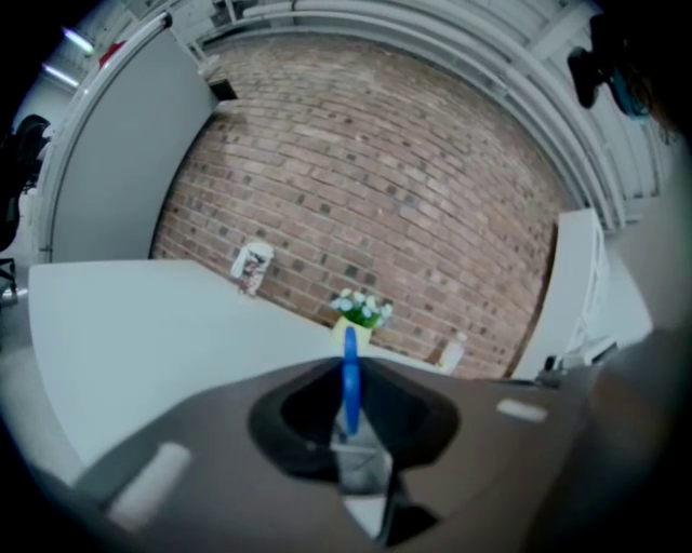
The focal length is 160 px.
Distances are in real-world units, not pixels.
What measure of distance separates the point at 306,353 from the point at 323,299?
0.24m

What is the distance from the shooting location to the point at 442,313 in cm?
62.1

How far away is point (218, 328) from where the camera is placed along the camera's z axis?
299 millimetres

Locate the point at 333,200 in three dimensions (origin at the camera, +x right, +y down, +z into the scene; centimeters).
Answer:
(-5.0, -28.4, 56.4)

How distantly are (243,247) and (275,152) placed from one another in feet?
1.37

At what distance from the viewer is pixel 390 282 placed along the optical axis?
60.0cm

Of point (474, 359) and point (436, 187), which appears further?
point (474, 359)

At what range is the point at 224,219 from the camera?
21.66 inches

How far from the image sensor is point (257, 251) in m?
0.48

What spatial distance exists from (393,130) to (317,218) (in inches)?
20.38

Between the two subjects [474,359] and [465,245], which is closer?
[465,245]

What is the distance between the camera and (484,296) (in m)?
0.62

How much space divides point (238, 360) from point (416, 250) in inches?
25.05

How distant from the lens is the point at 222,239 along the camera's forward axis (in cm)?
55.7

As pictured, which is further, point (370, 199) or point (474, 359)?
point (474, 359)

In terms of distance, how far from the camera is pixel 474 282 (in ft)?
2.01

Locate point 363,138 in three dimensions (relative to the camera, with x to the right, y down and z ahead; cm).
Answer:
(6.7, -56.6, 54.3)

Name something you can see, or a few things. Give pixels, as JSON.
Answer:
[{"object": "blue handle", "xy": [349, 372]}]
